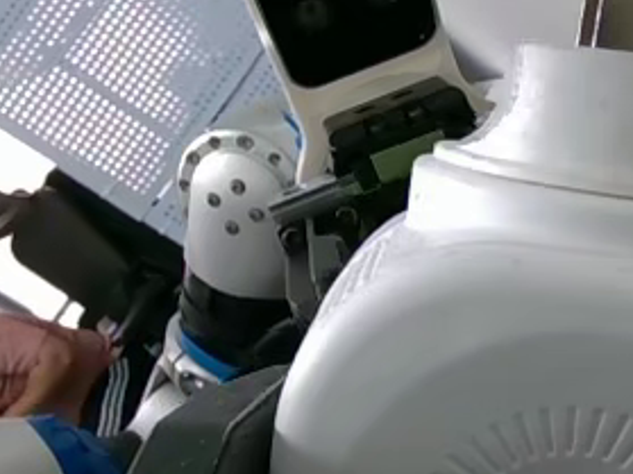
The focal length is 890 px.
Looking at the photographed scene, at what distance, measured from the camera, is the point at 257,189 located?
1.072 feet

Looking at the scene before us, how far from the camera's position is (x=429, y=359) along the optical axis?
7.6 centimetres

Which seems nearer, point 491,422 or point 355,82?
point 491,422

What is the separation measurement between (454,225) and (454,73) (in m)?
0.164

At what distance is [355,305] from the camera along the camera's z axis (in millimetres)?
79

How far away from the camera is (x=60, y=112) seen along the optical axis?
1400 millimetres

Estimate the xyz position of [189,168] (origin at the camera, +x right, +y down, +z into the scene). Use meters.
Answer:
(-0.044, -0.024, 0.335)

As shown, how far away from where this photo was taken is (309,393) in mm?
79

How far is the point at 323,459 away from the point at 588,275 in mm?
28

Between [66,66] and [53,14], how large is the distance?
73 millimetres

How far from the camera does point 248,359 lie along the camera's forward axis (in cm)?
35.5

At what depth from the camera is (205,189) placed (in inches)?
13.07

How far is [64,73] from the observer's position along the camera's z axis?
138.7 cm

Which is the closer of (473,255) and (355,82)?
(473,255)

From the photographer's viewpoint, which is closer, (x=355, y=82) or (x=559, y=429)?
(x=559, y=429)

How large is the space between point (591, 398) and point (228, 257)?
27.3cm

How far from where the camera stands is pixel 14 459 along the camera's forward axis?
1.198 ft

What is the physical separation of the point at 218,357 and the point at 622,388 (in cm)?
29.5

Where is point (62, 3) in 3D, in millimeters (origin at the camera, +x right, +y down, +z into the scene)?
(-351, -327, 1364)

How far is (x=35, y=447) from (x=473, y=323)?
0.333 metres

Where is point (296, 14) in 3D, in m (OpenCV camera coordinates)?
(-0.004, -0.054, 0.229)
